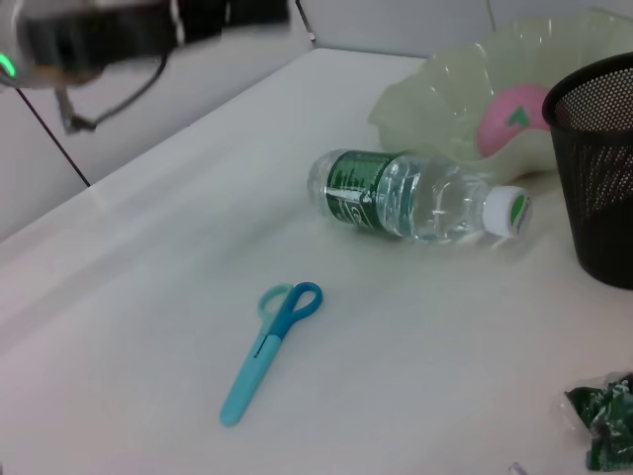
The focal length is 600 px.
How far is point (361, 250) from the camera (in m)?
0.467
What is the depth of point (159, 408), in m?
0.414
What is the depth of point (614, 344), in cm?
31.3
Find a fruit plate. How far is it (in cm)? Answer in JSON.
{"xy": [429, 113], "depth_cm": 54.4}
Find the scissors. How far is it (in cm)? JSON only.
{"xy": [278, 322], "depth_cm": 42.5}
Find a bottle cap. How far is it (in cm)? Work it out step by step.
Pixel: (508, 203)
Endpoints: (506, 186), (506, 237)
Size in the image = 237 - 186 = 51 px
Real size ≈ 3.2 cm
Depth = focal length · real size / size in the image = 600 · 3.2 / 51 = 37.6 cm
